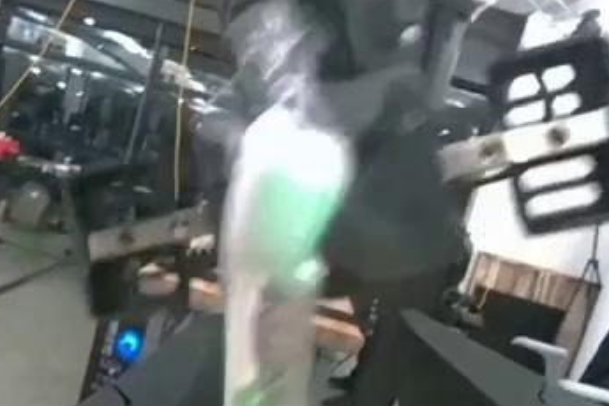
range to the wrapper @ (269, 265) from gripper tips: 17 millimetres.
